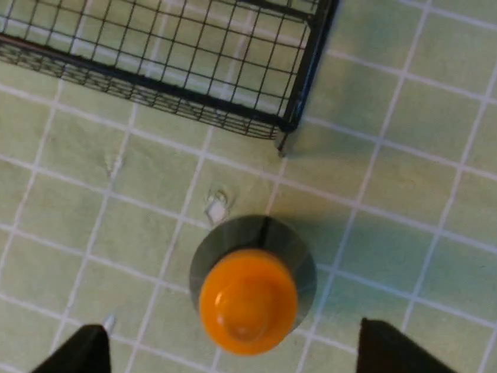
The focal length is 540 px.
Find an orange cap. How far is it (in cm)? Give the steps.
Pixel: (248, 301)
Opposite edges: (213, 267), (284, 338)
Apparent size = sqrt((284 - 213)^2 + (338 - 267)^2) = 100 px
Physical size ≈ 3.7 cm
Distance = focal length * physical size / apparent size = 540 * 3.7 / 100 = 20.0 cm
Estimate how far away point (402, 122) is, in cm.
31.6
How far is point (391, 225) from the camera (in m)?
0.315
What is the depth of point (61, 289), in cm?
32.9
